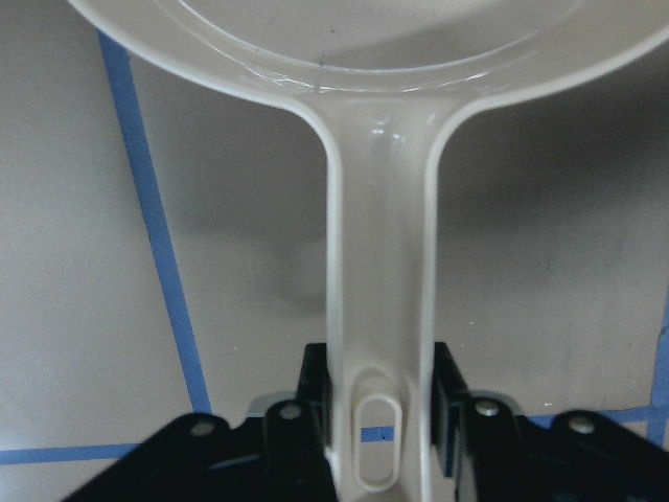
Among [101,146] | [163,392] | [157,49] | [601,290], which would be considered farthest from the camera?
[163,392]

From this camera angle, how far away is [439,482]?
0.234m

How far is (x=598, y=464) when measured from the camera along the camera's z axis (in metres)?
0.096

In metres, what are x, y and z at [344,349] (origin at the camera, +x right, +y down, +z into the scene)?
(0.000, 0.032, 0.155)

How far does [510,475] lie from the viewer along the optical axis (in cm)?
7.9

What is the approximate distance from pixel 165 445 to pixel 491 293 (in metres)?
0.170

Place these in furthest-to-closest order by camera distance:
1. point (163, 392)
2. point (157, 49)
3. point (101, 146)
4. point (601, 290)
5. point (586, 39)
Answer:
point (163, 392) → point (601, 290) → point (101, 146) → point (586, 39) → point (157, 49)

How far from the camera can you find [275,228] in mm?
219

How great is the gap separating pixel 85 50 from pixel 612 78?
21.0 centimetres

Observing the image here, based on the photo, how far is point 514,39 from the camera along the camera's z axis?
0.611 feet

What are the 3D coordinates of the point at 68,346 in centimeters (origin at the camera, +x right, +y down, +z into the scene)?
(-13.7, 4.8, 24.3)

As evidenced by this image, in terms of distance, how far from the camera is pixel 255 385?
25.0cm

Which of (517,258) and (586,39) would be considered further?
(517,258)

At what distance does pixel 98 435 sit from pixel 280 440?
213mm

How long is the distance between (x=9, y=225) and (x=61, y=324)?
2.07 inches

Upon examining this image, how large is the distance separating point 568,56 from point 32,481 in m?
0.341

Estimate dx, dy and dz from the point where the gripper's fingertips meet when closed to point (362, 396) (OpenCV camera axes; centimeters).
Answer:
(-0.5, 0.8, -0.5)

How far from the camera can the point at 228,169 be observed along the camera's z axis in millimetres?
210

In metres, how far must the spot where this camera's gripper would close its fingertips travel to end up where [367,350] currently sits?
0.007

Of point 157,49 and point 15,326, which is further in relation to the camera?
point 15,326

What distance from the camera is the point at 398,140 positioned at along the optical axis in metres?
0.156

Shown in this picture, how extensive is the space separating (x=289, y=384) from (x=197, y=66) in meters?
0.158

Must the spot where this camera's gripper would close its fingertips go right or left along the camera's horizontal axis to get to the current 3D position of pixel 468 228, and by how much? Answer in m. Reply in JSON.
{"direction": "right", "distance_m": 0.045}

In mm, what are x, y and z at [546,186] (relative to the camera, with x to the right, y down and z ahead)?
(88, -27, 211)

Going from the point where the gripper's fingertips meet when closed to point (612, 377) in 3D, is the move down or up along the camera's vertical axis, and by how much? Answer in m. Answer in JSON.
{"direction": "down", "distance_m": 0.026}

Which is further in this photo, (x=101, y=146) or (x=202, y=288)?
(x=202, y=288)

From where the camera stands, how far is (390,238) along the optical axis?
0.160m
